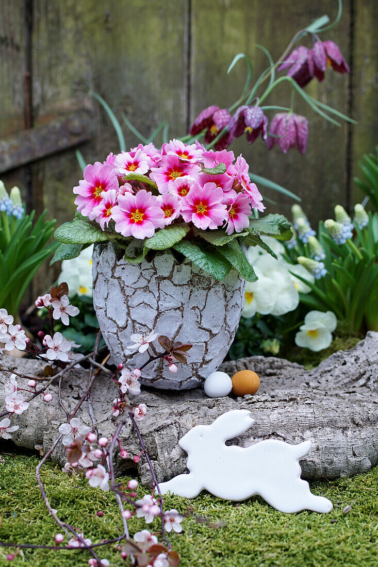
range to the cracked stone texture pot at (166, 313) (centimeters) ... 50.9
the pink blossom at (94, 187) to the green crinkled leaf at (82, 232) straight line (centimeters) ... 3.6
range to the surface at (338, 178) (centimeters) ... 82.3
